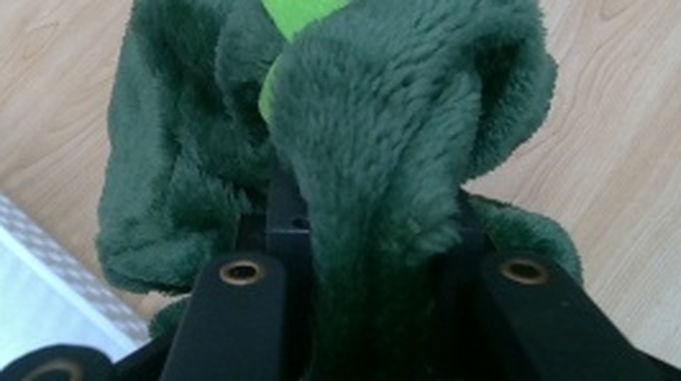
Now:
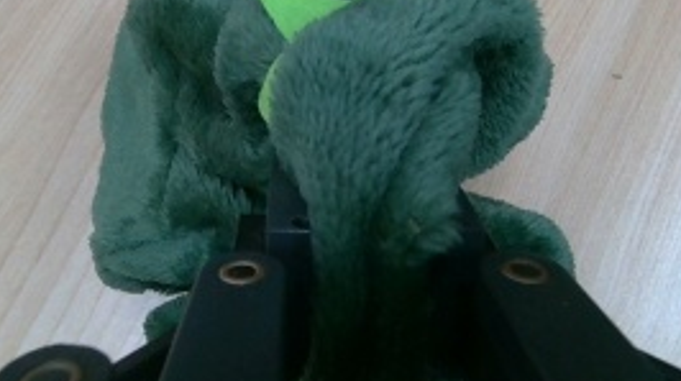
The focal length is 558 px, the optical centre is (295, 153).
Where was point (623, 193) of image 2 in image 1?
out of view
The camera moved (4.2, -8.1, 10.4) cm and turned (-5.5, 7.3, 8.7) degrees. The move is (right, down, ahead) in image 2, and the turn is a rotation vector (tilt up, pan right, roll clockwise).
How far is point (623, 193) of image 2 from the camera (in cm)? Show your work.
Same point in image 1: out of view, so can't triangulate
Depth by eye ≈ 20.5 cm
